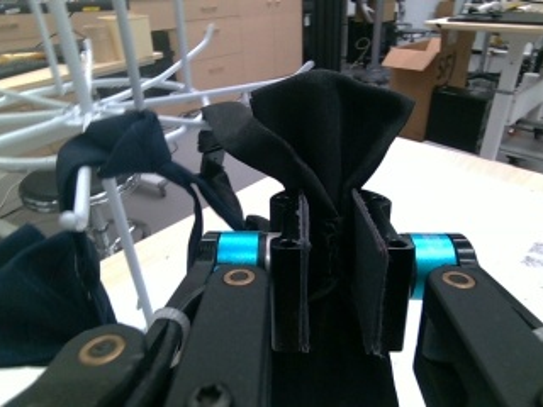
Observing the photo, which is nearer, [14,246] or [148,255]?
[14,246]

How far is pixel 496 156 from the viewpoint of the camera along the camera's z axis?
1.86 m

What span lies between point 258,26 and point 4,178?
202.7 cm

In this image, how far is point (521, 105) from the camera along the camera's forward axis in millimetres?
1816

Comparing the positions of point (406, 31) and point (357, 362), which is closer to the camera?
point (357, 362)

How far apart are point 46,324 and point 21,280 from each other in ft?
0.06

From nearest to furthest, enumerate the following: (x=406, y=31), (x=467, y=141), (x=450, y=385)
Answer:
(x=450, y=385) < (x=467, y=141) < (x=406, y=31)

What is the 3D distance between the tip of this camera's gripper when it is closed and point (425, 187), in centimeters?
42.7

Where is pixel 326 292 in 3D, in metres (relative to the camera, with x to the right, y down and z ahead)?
(0.014, 0.022, 0.091)

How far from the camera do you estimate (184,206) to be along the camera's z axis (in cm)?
173.0

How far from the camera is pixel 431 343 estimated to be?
0.07m

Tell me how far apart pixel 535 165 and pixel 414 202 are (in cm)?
183.4

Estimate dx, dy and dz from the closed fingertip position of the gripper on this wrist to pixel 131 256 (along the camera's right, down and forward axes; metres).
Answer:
(-0.091, 0.021, 0.088)

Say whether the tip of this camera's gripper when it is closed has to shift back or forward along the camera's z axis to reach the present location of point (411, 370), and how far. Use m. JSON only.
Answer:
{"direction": "forward", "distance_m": 0.153}

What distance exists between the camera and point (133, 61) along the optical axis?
125 millimetres

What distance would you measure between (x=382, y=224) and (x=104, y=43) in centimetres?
152.9

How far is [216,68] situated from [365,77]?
1.36m

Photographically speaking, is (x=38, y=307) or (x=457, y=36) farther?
(x=457, y=36)

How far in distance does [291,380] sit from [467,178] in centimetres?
50.4

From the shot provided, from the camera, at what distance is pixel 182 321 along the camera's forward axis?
67 mm

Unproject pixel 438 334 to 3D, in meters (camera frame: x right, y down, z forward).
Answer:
(0.030, 0.024, 0.064)

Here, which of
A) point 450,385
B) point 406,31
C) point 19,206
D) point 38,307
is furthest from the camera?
point 406,31

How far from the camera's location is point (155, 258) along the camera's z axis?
419 mm

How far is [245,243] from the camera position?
0.09m

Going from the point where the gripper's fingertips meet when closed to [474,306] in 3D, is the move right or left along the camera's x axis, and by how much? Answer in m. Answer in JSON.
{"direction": "right", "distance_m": 0.018}

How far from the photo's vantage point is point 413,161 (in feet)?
1.84

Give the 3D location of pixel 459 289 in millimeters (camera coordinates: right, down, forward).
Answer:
(34, 15, 64)
